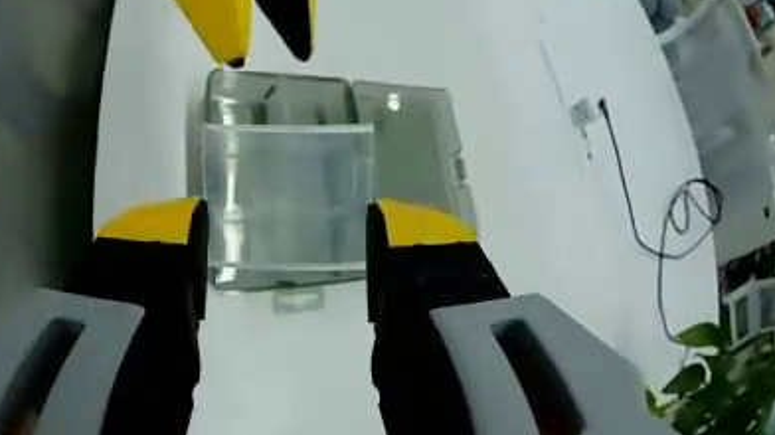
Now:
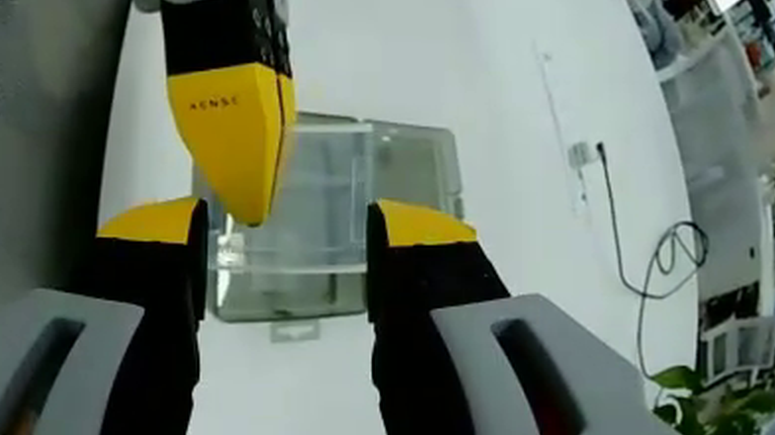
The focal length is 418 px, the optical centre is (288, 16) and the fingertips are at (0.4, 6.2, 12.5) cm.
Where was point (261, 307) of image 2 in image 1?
[261, 275]
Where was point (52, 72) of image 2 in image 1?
[46, 68]
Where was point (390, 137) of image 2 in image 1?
[386, 101]
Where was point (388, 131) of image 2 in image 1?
[384, 94]
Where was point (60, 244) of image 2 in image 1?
[58, 240]
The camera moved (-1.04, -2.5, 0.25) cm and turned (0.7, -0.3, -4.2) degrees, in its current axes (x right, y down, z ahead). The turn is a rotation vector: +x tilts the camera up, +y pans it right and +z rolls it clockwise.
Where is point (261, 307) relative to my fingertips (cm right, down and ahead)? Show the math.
In image 1: (261, 275)
Lens distortion: too large to triangulate
Depth ≈ 24.5 cm
Right of the camera ≈ -1.9 cm
Down from the camera ≈ 20.8 cm
From the fingertips = (right, down, depth) − fingertips = (-1.9, 20.8, 24.5) − (0.4, 6.2, 12.5) = (-2.3, 14.6, 12.0) cm
Is that point where the fingertips would close? no
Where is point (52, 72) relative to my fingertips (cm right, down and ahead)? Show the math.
In image 1: (46, 68)
Lens distortion: too large to triangulate
Depth ≈ 27.2 cm
Right of the camera ≈ -17.5 cm
Down from the camera ≈ 4.1 cm
From the fingertips = (right, down, depth) − fingertips = (-17.5, 4.1, 27.2) − (0.4, 6.2, 12.5) = (-17.9, -2.1, 14.7) cm
Is that point where the fingertips would close? no
